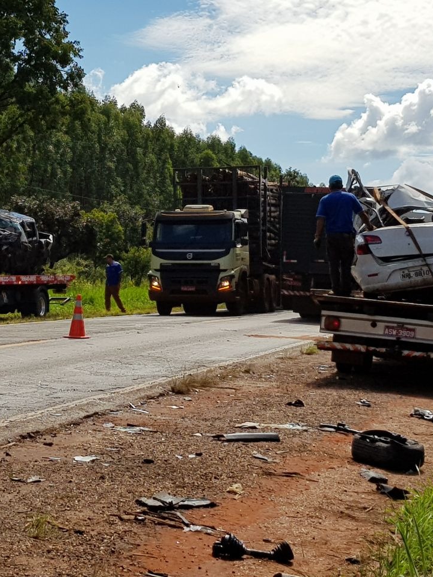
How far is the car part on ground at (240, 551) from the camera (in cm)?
452.3
